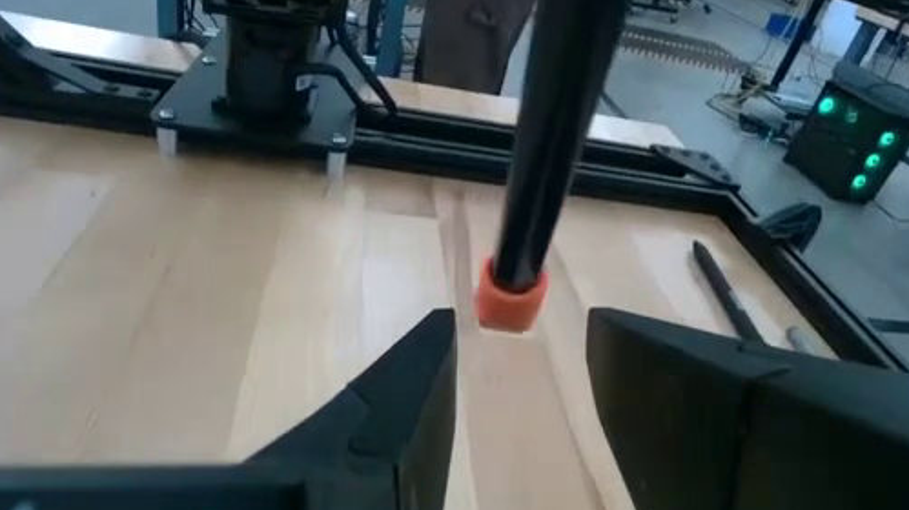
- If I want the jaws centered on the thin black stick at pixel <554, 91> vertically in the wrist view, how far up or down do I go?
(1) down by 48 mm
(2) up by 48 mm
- (2) up by 48 mm
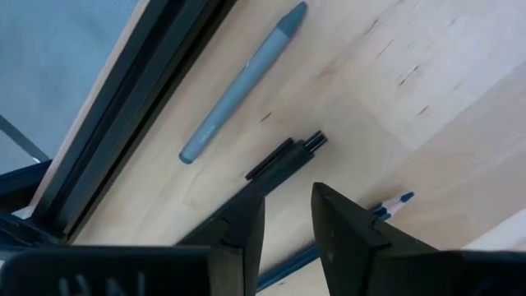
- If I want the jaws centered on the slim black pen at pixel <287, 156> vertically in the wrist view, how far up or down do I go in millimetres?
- up by 12 mm
